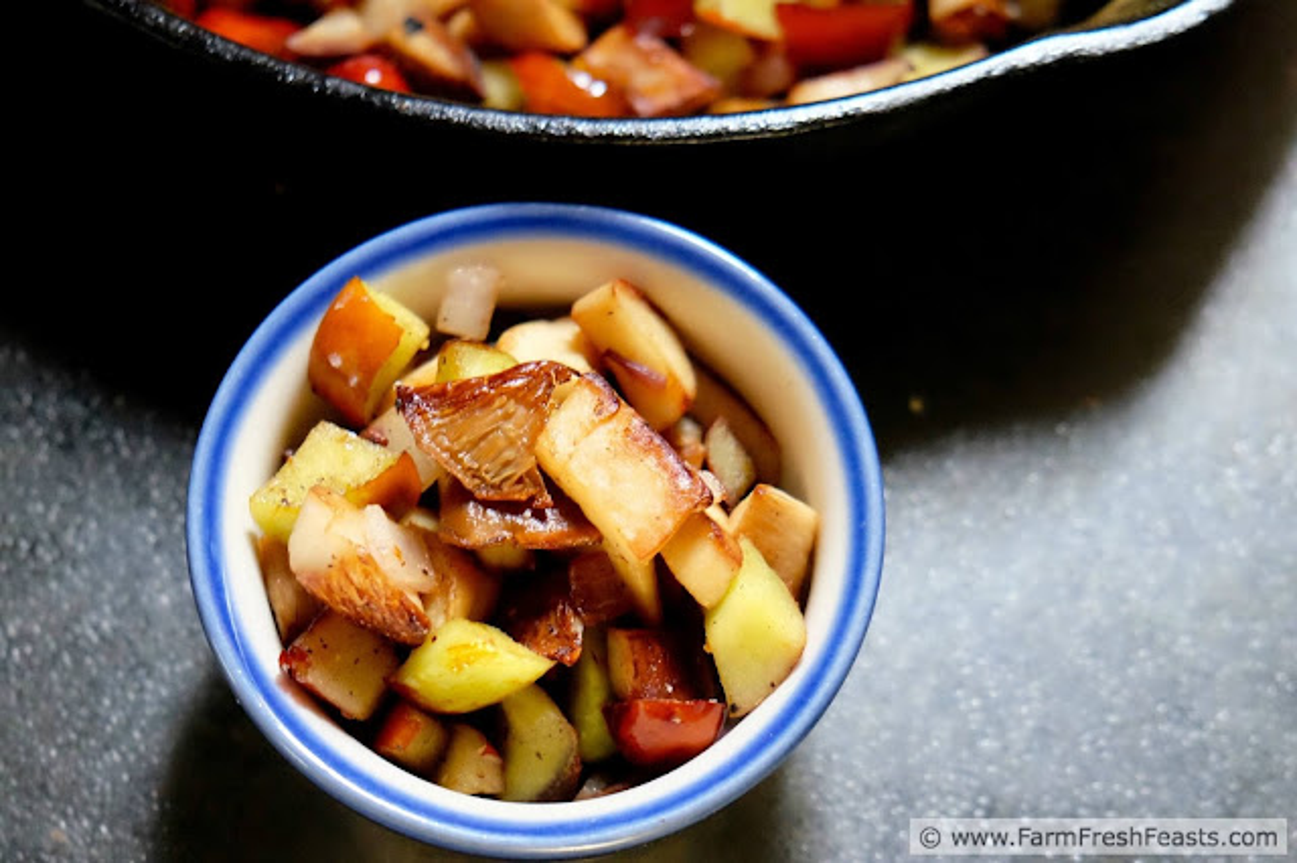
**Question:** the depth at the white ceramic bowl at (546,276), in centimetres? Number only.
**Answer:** 29.1

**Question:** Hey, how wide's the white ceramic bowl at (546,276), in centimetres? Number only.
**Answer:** 9.3

